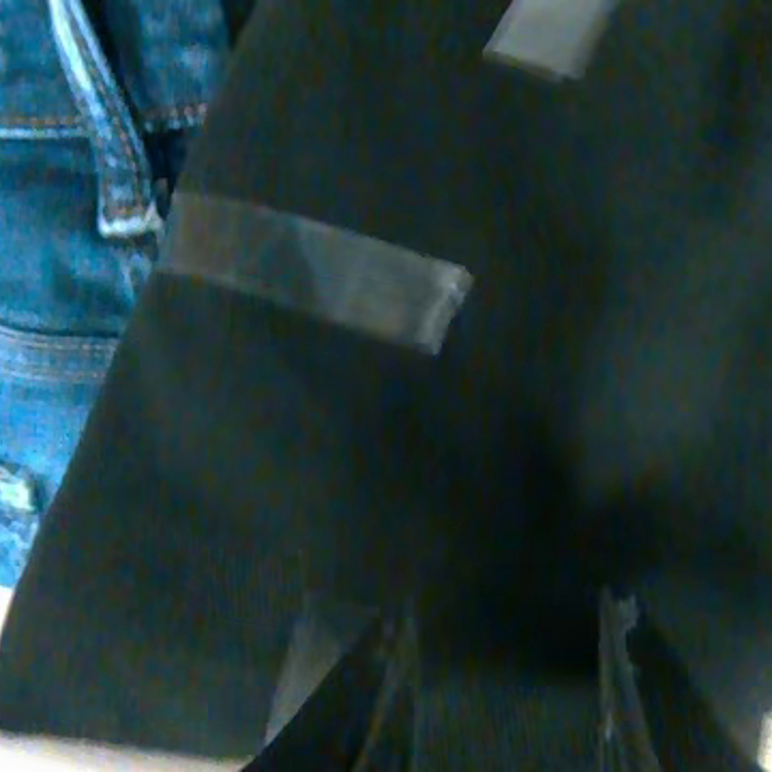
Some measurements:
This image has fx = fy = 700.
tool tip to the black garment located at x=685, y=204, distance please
About 70 millimeters
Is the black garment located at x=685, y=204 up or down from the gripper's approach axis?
Up
